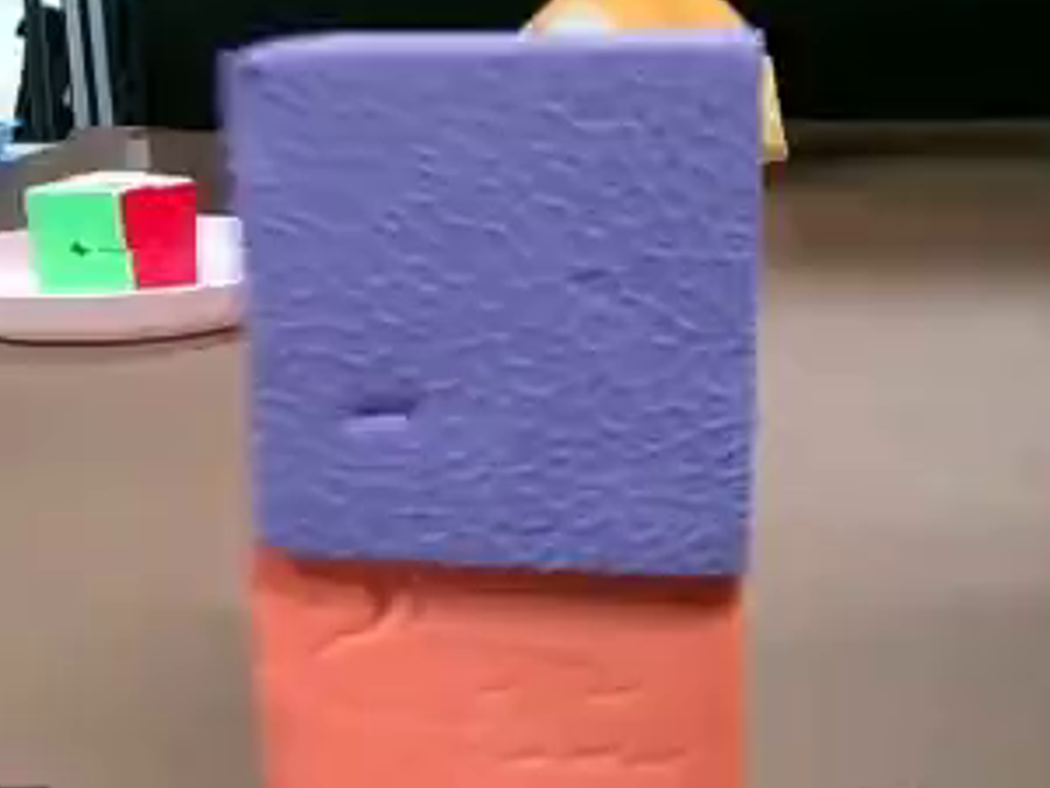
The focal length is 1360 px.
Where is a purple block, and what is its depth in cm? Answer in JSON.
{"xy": [498, 225], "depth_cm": 15.3}
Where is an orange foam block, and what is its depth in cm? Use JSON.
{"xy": [505, 754], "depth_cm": 17.4}
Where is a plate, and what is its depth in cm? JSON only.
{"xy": [22, 313], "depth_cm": 51.8}
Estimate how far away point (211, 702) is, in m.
0.25
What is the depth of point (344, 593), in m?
0.17
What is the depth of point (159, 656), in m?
0.27
